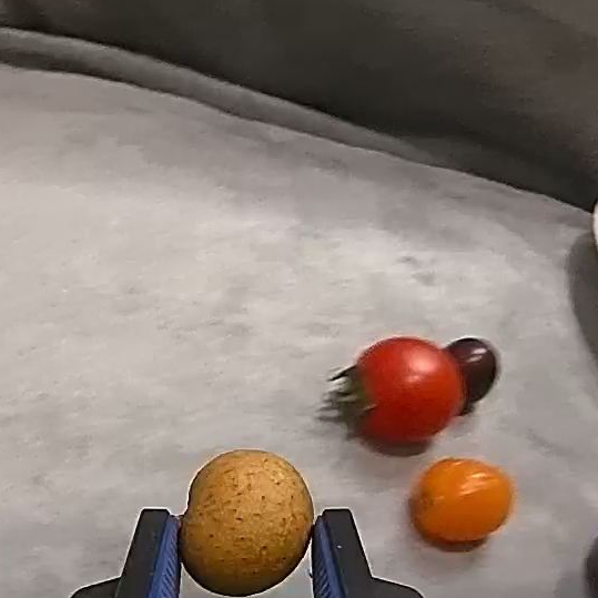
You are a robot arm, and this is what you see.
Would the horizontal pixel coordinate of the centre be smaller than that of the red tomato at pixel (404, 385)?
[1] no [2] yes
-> [2]
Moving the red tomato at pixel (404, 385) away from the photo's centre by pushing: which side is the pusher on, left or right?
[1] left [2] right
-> [1]
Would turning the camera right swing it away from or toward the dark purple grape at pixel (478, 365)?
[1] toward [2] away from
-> [1]
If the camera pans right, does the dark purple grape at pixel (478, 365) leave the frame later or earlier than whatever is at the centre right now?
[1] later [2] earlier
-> [1]
